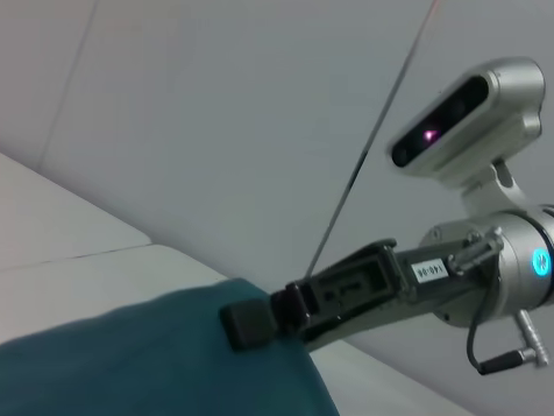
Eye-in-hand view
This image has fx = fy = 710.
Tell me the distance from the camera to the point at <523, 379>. approximately 77.1 cm
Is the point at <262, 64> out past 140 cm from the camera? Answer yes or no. no
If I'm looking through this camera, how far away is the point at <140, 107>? approximately 88.0 cm
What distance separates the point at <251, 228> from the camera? approximately 84.7 cm
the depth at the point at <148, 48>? approximately 87.1 cm
